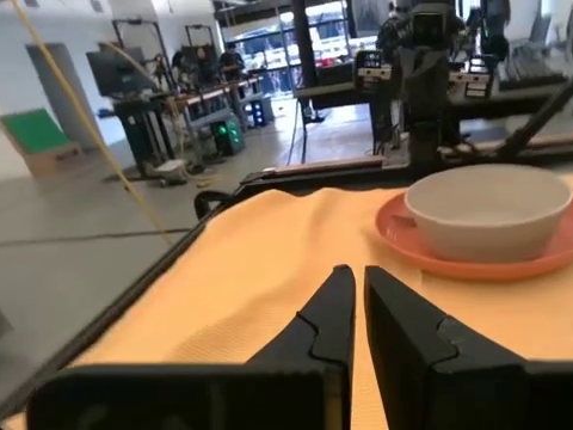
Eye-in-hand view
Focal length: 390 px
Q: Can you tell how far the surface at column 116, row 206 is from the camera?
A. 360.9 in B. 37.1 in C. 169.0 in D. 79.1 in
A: C. 169.0 in
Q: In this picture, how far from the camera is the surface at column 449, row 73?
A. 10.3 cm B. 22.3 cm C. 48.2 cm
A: C. 48.2 cm
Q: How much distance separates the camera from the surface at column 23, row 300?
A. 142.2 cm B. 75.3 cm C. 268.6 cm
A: C. 268.6 cm
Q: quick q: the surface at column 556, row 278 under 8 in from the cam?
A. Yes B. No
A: B. No
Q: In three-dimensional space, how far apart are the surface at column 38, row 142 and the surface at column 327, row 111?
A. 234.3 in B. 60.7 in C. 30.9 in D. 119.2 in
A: A. 234.3 in
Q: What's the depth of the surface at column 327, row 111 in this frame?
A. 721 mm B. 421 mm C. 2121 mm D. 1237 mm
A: D. 1237 mm
